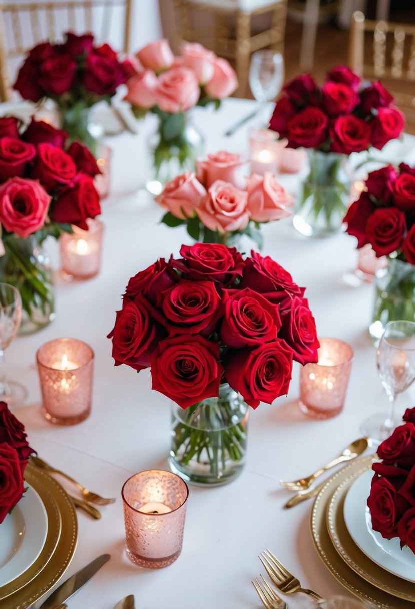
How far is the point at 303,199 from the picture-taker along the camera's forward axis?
161cm

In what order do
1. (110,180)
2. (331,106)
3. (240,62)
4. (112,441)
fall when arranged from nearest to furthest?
(112,441) < (331,106) < (110,180) < (240,62)

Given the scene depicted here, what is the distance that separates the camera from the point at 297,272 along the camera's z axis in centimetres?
150

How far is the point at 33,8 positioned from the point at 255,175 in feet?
5.31

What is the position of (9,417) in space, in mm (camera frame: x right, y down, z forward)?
(-248, 142, 862)

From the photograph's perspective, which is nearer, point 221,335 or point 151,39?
point 221,335

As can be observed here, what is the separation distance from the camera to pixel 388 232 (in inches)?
45.1

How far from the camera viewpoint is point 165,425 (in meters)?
1.10

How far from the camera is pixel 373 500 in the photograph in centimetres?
82

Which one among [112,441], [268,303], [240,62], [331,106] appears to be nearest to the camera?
[268,303]

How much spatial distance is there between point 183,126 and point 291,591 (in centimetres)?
118

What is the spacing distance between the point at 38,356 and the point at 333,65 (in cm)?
475

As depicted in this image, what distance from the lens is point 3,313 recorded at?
1060 mm

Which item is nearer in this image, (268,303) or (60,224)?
(268,303)

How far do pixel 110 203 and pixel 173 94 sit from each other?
32 centimetres

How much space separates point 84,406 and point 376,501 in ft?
1.60

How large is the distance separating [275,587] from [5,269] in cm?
75

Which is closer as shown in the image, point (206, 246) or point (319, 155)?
point (206, 246)

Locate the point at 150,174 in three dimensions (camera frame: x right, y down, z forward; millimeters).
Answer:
(-147, -334, 1772)

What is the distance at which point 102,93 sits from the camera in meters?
1.65

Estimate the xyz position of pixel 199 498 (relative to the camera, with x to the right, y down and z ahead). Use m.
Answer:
(-0.01, 0.27, 0.97)

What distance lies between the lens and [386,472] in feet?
2.73

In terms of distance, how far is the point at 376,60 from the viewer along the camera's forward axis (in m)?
2.45
